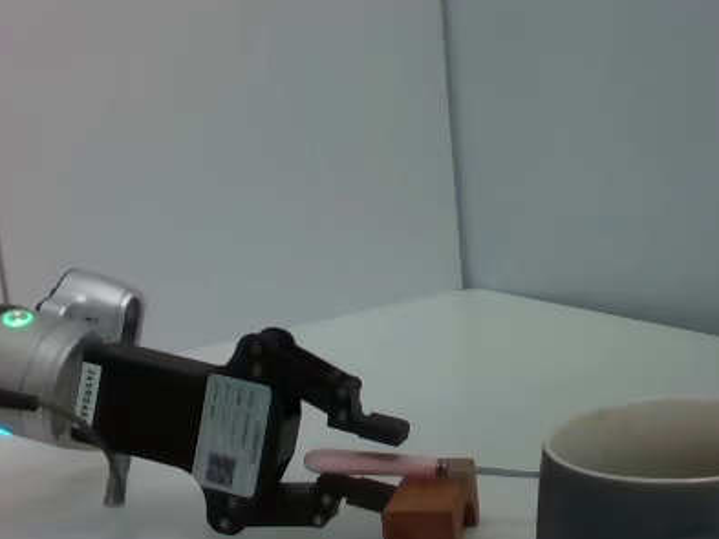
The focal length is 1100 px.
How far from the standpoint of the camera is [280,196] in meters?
0.952

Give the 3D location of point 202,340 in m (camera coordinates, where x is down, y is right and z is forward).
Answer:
(0.059, -0.130, 0.934)

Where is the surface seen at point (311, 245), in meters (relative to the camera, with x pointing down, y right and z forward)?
(-0.021, -0.042, 0.972)

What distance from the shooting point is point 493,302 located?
987mm

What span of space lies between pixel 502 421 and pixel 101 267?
0.379 m

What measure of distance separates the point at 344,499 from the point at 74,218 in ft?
1.455

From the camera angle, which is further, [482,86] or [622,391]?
[482,86]

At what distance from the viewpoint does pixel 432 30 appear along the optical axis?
3.291 feet

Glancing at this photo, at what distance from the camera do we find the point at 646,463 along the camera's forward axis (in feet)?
1.217

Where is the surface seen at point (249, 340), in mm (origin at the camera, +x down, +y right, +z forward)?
(32, -49, 497)

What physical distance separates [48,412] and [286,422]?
10.7 centimetres

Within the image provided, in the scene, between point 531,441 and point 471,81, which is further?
point 471,81

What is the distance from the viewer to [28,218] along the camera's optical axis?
0.855 metres

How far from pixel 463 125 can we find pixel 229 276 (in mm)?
260

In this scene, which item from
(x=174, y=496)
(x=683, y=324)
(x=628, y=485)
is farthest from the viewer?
(x=683, y=324)

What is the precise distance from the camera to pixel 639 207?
33.53 inches

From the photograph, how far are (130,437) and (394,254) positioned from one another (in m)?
0.535

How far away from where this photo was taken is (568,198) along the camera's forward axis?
0.917 meters

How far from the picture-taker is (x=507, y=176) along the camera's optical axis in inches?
38.52

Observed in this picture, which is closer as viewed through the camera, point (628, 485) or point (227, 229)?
point (628, 485)

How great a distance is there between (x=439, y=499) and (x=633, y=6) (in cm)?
49.0

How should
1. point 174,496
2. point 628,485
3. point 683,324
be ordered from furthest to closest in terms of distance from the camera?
point 683,324
point 174,496
point 628,485

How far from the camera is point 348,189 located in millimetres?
982
